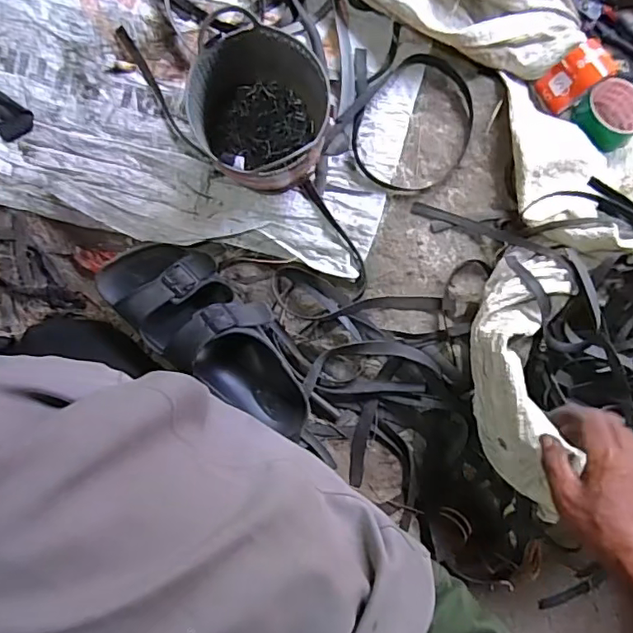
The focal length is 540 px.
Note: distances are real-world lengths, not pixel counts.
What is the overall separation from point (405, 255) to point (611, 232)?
22.6 cm

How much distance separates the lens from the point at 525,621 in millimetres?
705

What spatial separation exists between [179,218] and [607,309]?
19.86 inches

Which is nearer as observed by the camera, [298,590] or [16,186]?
[298,590]

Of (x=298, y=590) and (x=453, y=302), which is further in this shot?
(x=453, y=302)

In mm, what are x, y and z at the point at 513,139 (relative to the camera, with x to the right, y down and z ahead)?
(237, -213, 657)

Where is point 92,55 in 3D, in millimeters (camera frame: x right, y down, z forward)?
(-273, -319, 666)

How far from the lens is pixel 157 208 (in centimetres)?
65.3

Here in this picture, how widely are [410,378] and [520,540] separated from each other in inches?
10.34

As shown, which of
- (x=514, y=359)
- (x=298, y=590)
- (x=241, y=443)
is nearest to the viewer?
(x=298, y=590)

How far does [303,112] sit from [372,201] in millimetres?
135

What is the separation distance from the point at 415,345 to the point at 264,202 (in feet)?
0.840

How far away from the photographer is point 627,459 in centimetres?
48.9

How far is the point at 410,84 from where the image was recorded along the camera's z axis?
0.682 metres

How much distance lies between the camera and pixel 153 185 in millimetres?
656

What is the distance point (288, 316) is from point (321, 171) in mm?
183

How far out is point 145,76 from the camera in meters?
0.665

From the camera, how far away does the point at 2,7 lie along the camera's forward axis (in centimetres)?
66.0

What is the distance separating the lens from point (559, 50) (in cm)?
69.2

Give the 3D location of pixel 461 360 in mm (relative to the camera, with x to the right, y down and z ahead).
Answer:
(179, 55, 674)

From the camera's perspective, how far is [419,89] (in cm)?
68.5

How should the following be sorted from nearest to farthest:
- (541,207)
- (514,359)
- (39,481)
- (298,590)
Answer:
1. (39,481)
2. (298,590)
3. (514,359)
4. (541,207)

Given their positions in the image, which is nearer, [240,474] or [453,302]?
[240,474]
